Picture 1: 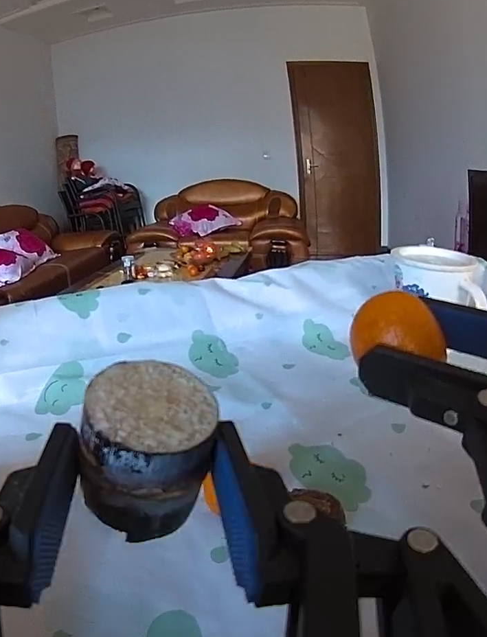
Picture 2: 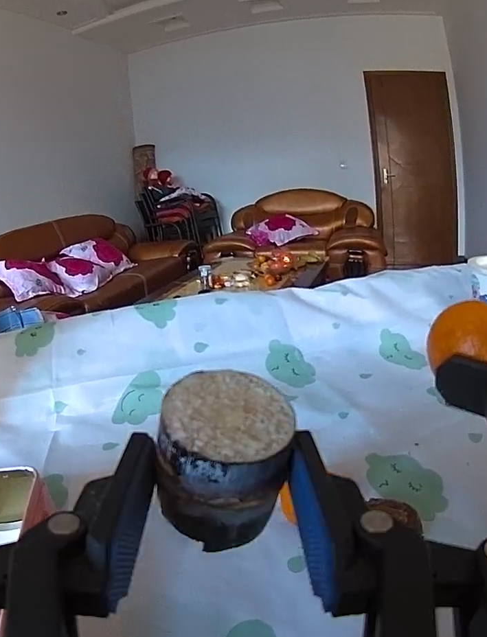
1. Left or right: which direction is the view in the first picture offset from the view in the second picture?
Right
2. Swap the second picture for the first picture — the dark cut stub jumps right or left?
Left
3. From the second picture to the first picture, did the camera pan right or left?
Right
